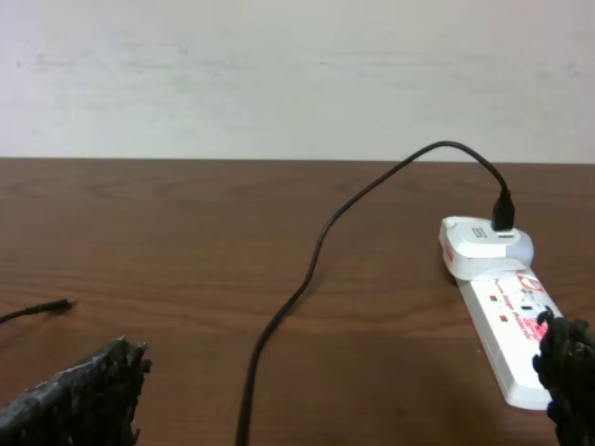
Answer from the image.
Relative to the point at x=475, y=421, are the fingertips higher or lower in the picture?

higher

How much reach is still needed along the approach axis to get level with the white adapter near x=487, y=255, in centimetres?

21.3 cm

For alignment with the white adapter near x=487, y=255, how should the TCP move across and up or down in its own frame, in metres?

right: 0.129 m and down: 0.089 m

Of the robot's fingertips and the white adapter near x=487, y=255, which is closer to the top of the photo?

the white adapter near x=487, y=255

